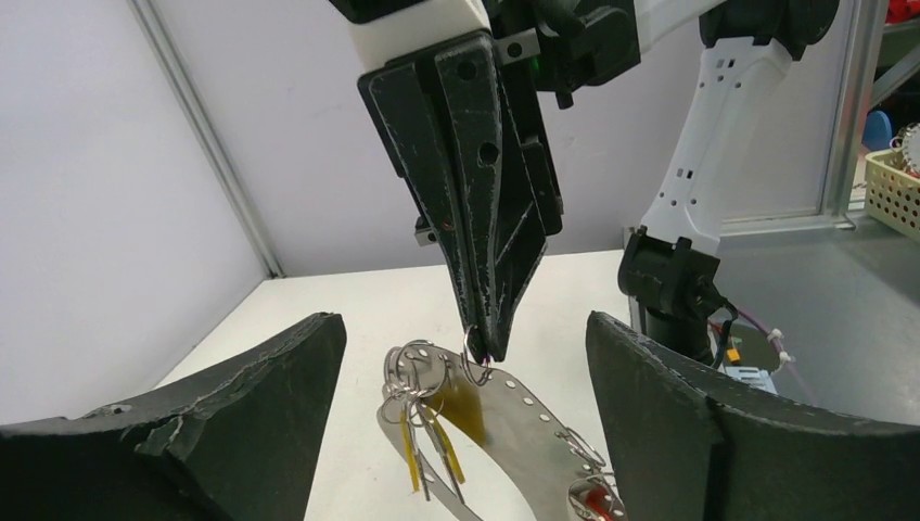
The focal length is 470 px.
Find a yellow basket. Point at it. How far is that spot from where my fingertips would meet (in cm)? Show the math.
Where the fingertips would meet: pixel (460, 323), depth ≈ 14.9 cm
Yellow basket: pixel (892, 187), depth ≈ 61.4 cm
Ahead = object depth - fingertip depth = 61.4 - 14.9 = 46.5 cm
Right of the fingertips ≈ 56.6 cm
Down from the fingertips ≈ -12.1 cm
Straight-line distance = √(ahead² + right² + down²) = √(46.5² + 56.6² + (-12.1)²) = 74.2 cm
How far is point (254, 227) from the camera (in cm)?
94.0
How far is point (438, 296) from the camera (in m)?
0.740
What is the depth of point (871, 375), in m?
0.453
